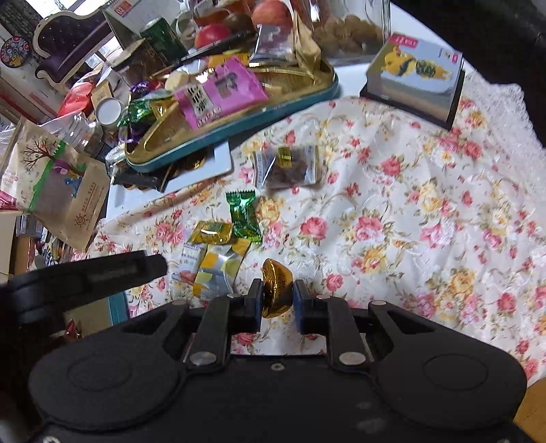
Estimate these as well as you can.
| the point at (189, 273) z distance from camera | 25.8cm |
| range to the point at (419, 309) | 19.4cm |
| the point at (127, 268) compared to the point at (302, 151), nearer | the point at (127, 268) |
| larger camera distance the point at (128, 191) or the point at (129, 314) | the point at (128, 191) |
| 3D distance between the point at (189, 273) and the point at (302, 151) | 17.4cm |
